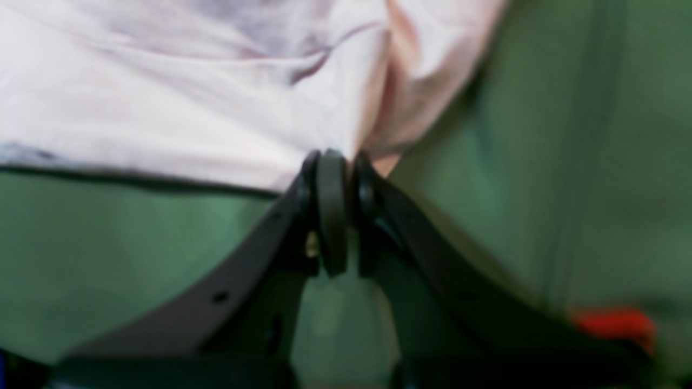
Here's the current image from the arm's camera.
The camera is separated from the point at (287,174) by 11.1 cm.
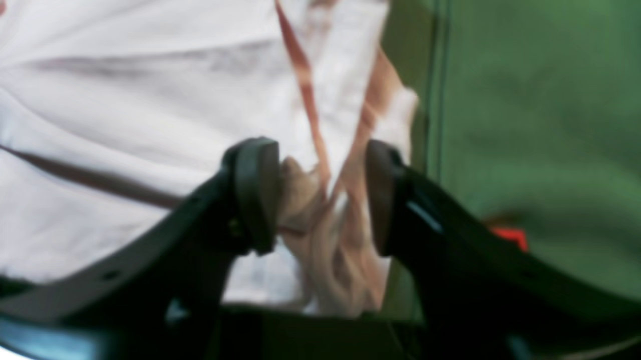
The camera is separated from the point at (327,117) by 12.4 cm.
